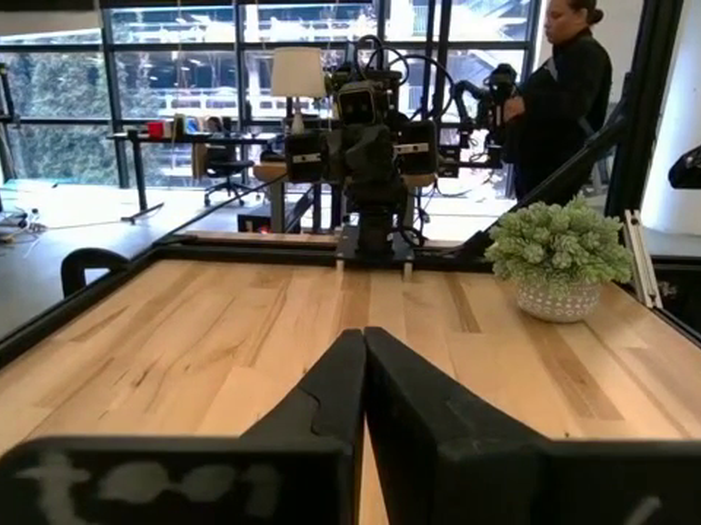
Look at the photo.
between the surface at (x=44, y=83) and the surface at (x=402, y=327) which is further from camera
The farther one is the surface at (x=44, y=83).
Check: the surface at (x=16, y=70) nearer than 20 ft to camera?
Yes.
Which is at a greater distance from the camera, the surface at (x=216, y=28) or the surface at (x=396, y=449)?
My answer is the surface at (x=216, y=28).
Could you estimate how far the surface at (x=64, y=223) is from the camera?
Estimated at 11.9 ft.
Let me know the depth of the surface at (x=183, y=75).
Estimated at 12.4 ft.
